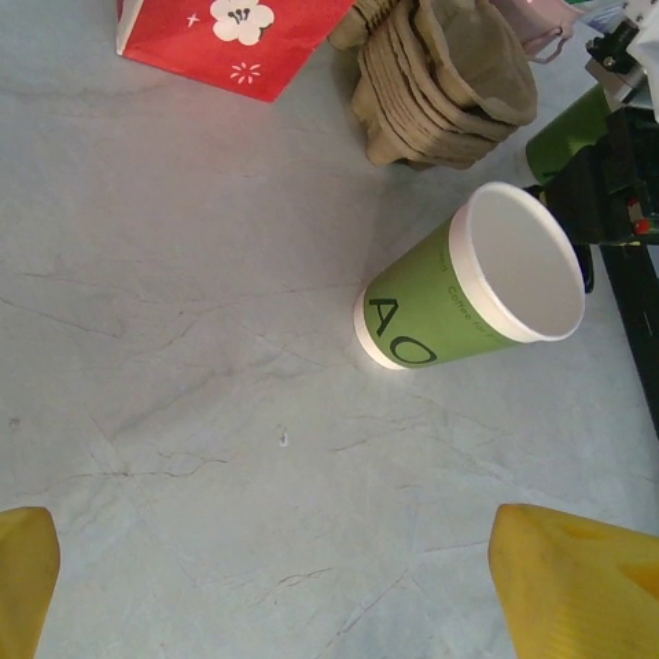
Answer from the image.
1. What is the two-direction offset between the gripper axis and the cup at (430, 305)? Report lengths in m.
right by 0.08 m, down by 0.04 m
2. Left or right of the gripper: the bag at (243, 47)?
left
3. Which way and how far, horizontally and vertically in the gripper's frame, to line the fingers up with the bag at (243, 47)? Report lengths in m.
left by 0.02 m, up by 0.08 m
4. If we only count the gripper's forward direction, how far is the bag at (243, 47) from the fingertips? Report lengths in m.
0.30 m
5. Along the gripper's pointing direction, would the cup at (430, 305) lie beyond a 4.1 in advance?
yes
